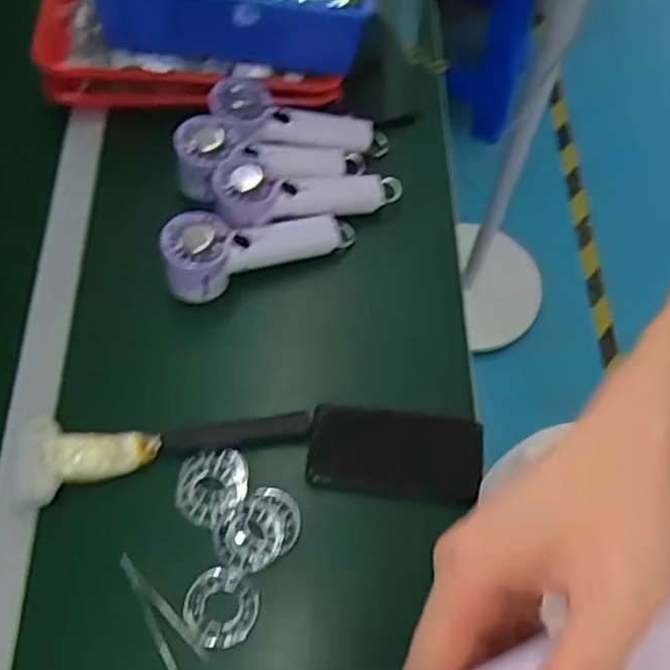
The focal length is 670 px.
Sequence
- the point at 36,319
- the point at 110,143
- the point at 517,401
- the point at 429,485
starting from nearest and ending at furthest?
the point at 429,485 < the point at 110,143 < the point at 36,319 < the point at 517,401

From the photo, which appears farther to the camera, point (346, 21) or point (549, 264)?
point (549, 264)

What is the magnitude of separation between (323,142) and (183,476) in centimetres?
40.6

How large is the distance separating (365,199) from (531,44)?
1.249m

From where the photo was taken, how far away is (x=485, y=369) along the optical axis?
4.839 ft

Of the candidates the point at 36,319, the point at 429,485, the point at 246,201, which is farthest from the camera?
the point at 36,319

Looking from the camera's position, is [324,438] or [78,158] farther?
[78,158]

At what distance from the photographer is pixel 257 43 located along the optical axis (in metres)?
0.745

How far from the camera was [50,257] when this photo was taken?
83.8cm

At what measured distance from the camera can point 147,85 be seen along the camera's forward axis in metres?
0.752

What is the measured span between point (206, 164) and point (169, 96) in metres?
0.127

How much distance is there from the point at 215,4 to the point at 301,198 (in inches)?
8.02

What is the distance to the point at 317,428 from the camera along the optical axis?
601 mm

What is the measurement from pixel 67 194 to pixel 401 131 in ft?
1.335

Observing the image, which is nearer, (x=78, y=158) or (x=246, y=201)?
(x=246, y=201)

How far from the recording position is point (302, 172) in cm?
73.6

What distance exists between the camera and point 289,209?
0.705m

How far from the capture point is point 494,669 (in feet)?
0.668

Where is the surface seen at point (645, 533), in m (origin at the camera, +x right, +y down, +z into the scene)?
(0.097, 0.062, 0.202)

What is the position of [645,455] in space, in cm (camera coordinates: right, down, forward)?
(10.6, 4.1, 22.3)

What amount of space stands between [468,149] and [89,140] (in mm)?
1262

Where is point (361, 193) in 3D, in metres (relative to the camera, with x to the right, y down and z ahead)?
(0.030, -0.152, 0.739)

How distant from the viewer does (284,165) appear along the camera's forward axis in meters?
0.726
